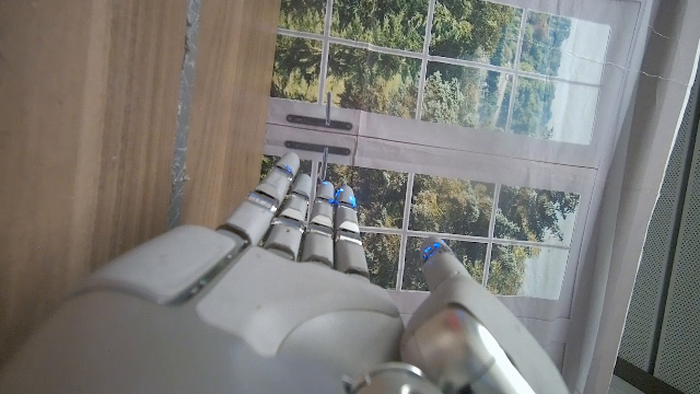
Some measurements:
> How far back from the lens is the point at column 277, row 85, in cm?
The camera is 46.0 centimetres from the point at column 277, row 85.
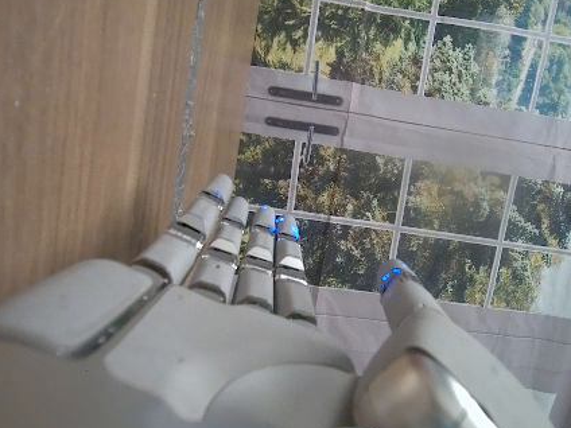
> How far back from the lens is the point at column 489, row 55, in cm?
The camera is 51.4 centimetres from the point at column 489, row 55.
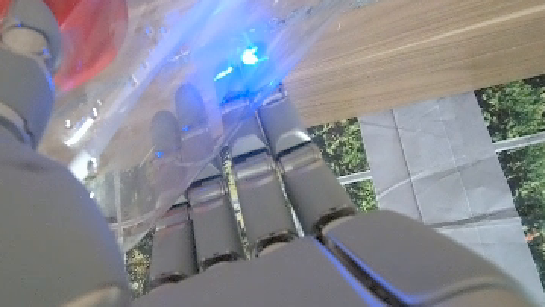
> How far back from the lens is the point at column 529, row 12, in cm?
The camera is 38.3 centimetres from the point at column 529, row 12.
